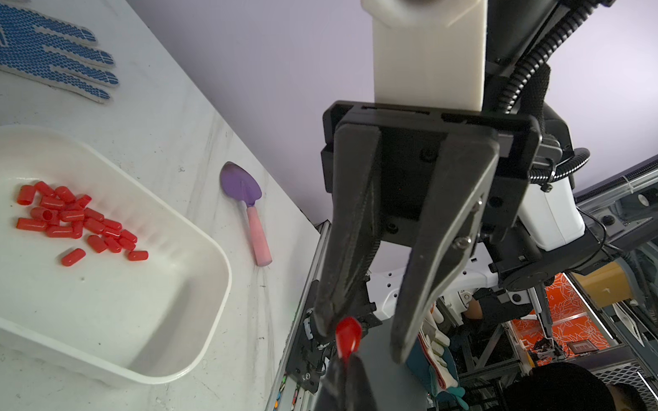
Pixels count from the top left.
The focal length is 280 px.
Question: I'm trying to figure out if the tray near (198, 315) or point (147, 368) is closer to the camera. Which?
Answer: Point (147, 368).

Question: Which of point (110, 269) and the blue-dotted glove near (33, 45) is at the greater distance from the camera?
Answer: The blue-dotted glove near (33, 45).

Question: Depth estimate for point (16, 67), please.
Answer: 36 centimeters.

Question: Of point (29, 380) and point (129, 341), which is a longer way from the camera?
Answer: Point (129, 341).

Question: Give the 3D distance separating the tray near (198, 315) and the blue-dotted glove near (33, 45).
Answer: 38 centimeters.

Question: Depth estimate for point (96, 310), please.
Answer: 30 centimeters.

